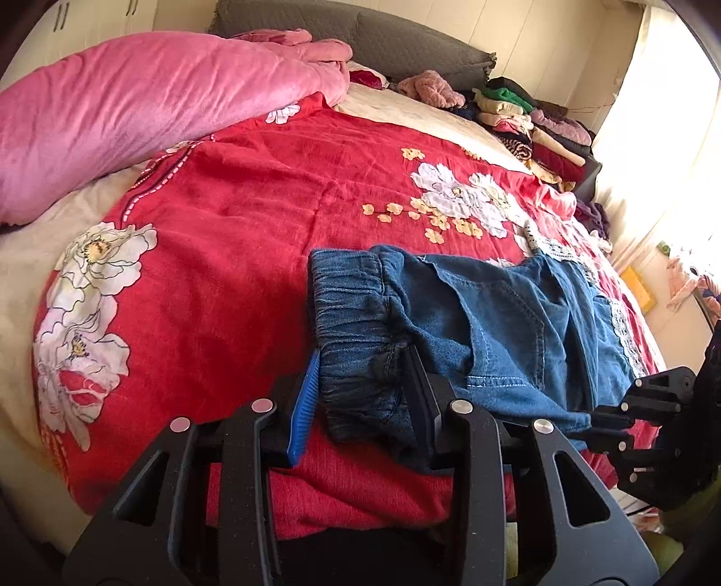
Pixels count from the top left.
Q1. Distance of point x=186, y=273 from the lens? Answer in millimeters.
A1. Estimated at 166 millimeters.

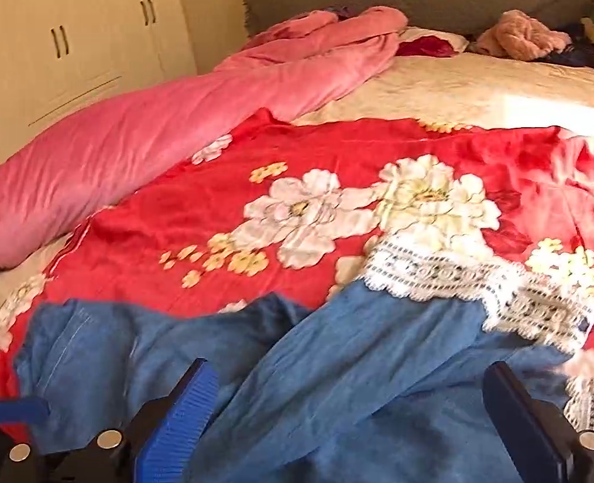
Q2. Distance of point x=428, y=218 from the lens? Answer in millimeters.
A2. Estimated at 348 millimeters.

